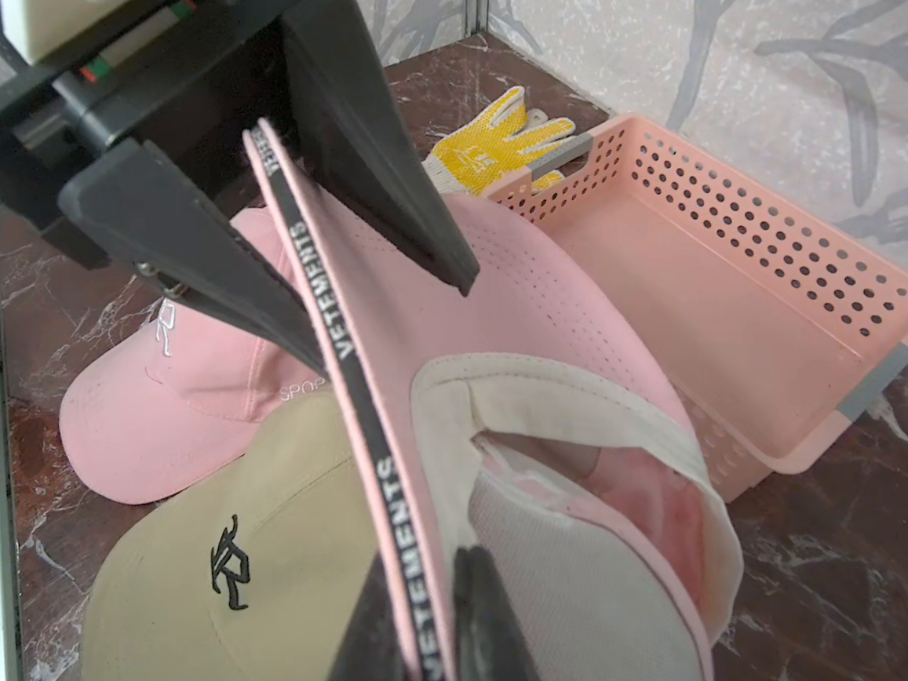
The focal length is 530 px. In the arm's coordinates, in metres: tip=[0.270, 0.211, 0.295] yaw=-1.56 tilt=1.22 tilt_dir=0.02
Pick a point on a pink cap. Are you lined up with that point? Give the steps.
Pink cap: pixel (166, 406)
Going straight down, the gripper lands at: (432, 566)
Offset right in the image ≈ -0.210 m
Offset up in the image ≈ 0.174 m
Image right, in the arm's axes = (cos(yaw), sin(yaw)) = (cos(-1.56), sin(-1.56)) = (0.011, -1.000)
Image up, in the arm's axes = (-sin(yaw), cos(yaw)) = (1.000, 0.011)
Move = offset right × image right + offset up × image up = -0.210 × (0.011, -1.000) + 0.174 × (1.000, 0.011) = (0.172, 0.212) m
Target = tip + move = (0.270, 0.211) + (0.172, 0.212) = (0.442, 0.423) m
Distance to move = √(0.172² + 0.212²) = 0.273 m
Lined up (within 0.02 m)? 0.273 ≥ 0.02, so no
